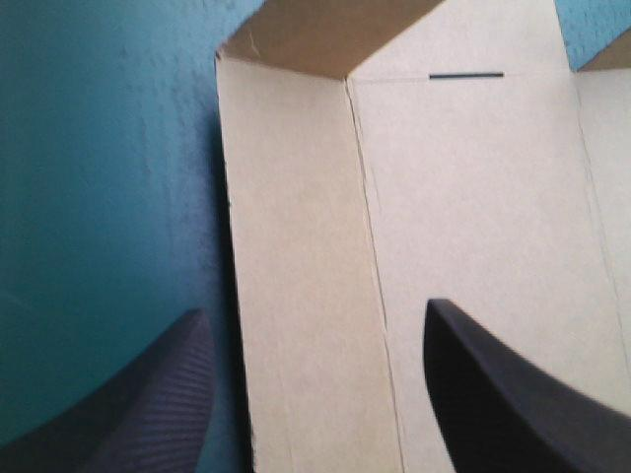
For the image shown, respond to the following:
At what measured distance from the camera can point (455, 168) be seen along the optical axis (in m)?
0.333

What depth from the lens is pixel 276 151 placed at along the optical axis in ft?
0.990

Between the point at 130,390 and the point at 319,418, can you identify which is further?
the point at 319,418

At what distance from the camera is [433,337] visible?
0.360 feet

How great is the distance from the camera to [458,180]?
0.332m

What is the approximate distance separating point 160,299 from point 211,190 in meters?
0.068

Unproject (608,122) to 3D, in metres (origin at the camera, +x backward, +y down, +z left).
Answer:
(-0.373, -0.068, -0.225)

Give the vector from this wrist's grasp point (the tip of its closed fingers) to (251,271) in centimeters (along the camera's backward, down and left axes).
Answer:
(-16.4, 0.3, 3.6)

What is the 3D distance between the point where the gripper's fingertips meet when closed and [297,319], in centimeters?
17.0

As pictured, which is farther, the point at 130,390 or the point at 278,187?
the point at 278,187

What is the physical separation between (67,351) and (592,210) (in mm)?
351

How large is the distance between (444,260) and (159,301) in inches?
6.99

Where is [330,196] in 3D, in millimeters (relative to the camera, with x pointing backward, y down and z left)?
(-306, -10, -12)

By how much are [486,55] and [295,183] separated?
17.6cm

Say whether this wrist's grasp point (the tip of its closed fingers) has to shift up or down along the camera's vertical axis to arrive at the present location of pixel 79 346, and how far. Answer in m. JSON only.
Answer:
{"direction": "down", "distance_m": 0.038}

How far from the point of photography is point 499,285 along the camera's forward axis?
32.5cm

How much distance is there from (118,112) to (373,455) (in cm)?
24.7

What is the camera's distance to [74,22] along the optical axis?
28.5 cm

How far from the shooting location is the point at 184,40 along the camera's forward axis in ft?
0.987

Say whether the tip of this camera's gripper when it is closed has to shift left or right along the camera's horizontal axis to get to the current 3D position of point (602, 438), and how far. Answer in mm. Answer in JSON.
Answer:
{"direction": "right", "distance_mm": 36}

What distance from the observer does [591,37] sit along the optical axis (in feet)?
1.259

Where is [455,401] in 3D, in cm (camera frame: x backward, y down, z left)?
(-9.7, 3.8, -2.9)

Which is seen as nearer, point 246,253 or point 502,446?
point 502,446

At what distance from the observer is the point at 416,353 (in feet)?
0.992
